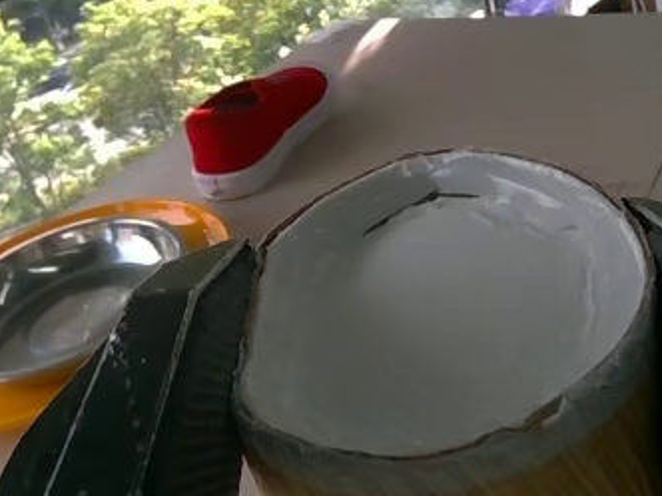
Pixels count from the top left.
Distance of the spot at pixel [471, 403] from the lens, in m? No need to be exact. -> about 0.08m
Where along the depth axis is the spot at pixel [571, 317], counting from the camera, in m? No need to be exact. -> about 0.08m
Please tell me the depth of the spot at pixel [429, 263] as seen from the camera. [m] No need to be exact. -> about 0.10m
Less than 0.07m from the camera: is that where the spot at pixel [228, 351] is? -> no
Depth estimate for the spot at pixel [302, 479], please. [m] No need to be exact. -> about 0.08m
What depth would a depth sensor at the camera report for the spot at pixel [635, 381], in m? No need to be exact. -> about 0.08m
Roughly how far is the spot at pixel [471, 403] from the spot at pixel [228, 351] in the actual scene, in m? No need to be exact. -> about 0.03m
